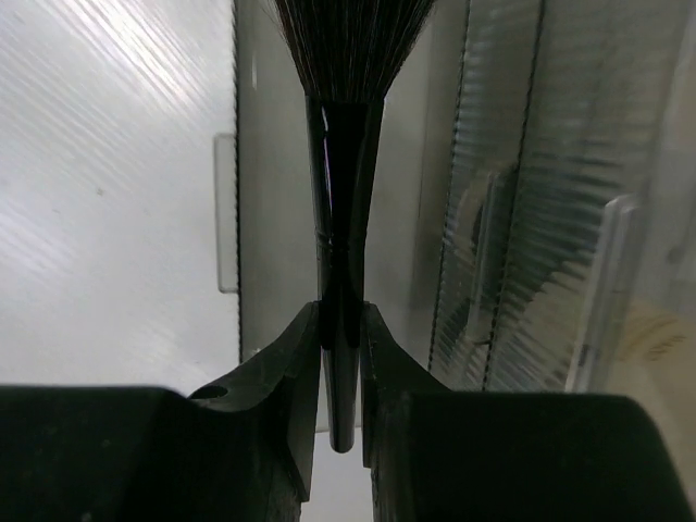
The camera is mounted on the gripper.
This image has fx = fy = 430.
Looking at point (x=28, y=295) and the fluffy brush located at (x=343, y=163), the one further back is point (x=28, y=295).
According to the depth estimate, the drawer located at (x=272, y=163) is 230 mm from the camera.
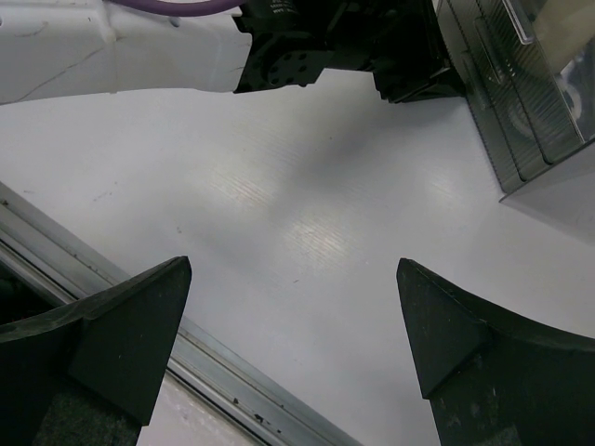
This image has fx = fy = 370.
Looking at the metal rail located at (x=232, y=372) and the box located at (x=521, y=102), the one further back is the metal rail.
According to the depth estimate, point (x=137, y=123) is 502 mm from the camera.
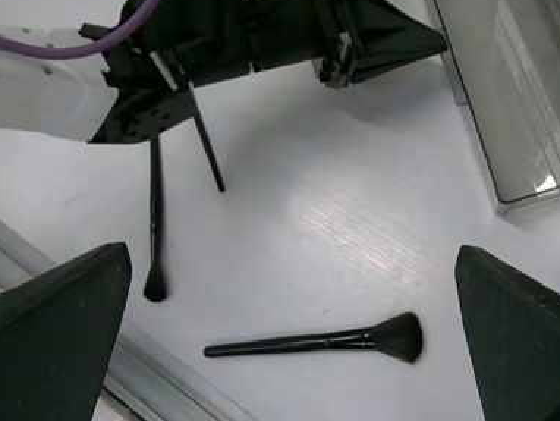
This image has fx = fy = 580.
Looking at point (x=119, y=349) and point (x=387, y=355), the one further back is point (x=119, y=349).
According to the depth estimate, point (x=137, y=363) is 554 mm from the camera.
